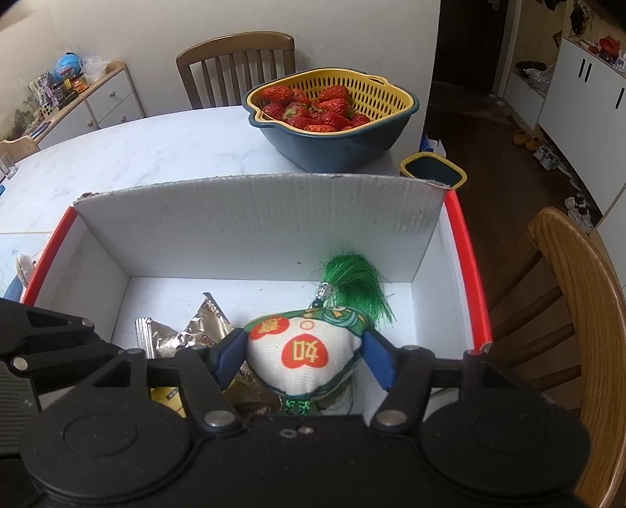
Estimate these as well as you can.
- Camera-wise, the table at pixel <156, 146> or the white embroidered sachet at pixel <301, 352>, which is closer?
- the white embroidered sachet
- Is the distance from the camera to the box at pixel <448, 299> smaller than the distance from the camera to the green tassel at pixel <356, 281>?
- yes
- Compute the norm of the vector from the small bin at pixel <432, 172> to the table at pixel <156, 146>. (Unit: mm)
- 1037 millimeters
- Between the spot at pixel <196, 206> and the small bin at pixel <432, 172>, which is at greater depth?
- the small bin at pixel <432, 172>
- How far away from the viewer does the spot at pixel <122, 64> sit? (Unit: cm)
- 85.1 centimeters
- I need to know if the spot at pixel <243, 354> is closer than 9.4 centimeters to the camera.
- no
